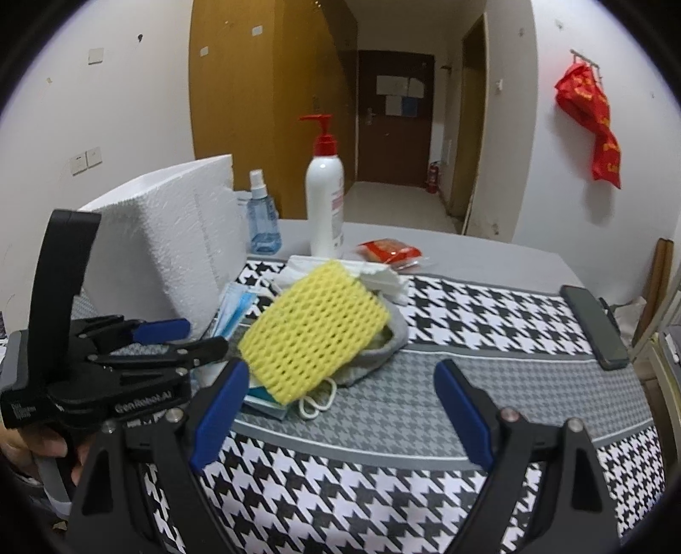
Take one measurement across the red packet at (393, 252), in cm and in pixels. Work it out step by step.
True size ≈ 8.4 cm
Endpoints: (360, 244), (417, 259)
Size in the image = √((417 - 360)² + (259 - 244)²) = 59 px
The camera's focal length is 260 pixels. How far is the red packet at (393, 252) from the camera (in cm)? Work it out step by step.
Depth = focal length × true size / size in the image = 260 × 8.4 / 59 = 37.0 cm
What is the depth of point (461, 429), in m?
0.079
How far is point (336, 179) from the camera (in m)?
0.289
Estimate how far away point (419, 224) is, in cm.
235.0
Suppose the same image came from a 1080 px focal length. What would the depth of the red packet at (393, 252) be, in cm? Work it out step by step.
Depth = focal length × true size / size in the image = 1080 × 8.4 / 59 = 153.8 cm
